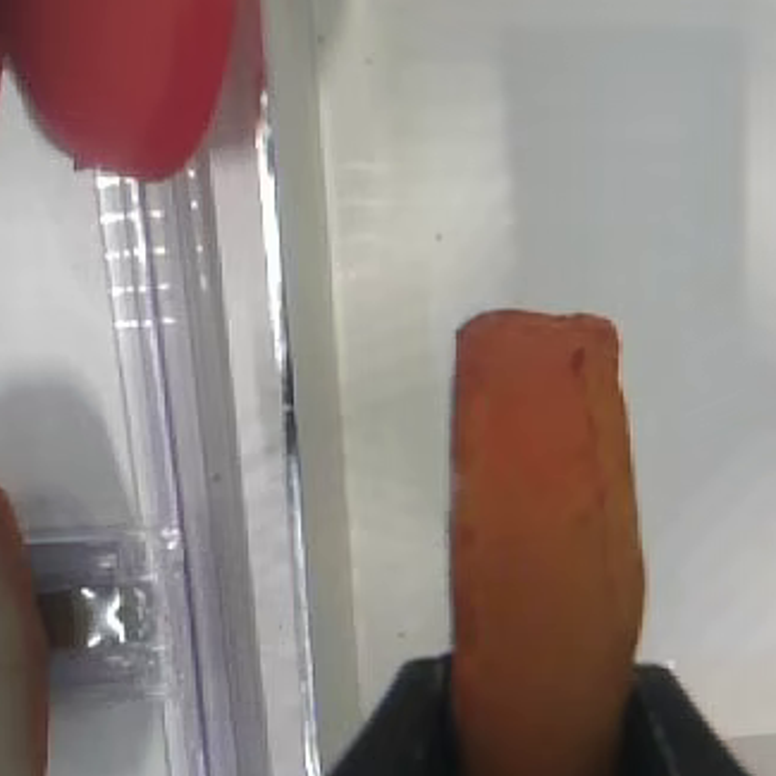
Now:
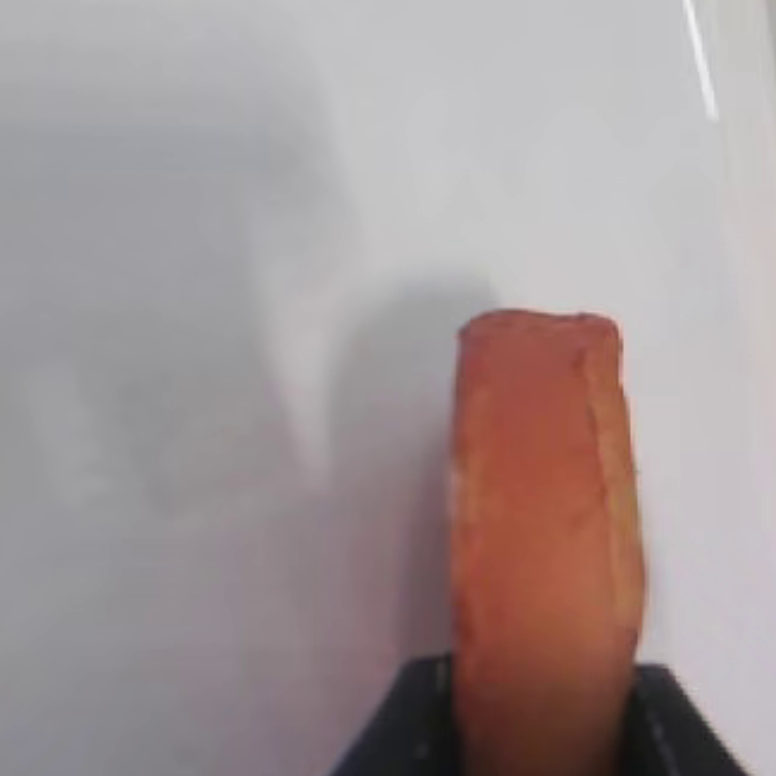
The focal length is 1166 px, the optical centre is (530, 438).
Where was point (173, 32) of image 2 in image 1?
out of view
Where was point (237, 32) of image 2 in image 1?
out of view
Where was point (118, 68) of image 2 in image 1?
out of view
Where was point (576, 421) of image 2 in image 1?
moved
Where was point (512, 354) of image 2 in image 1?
moved
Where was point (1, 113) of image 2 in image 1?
out of view
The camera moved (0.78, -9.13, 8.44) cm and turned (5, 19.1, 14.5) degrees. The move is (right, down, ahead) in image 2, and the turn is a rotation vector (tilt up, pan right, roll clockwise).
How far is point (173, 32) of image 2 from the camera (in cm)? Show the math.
In image 1: out of view, so can't triangulate
Depth ≈ 15.8 cm
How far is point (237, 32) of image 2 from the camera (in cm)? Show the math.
In image 1: out of view, so can't triangulate
Depth ≈ 16.2 cm
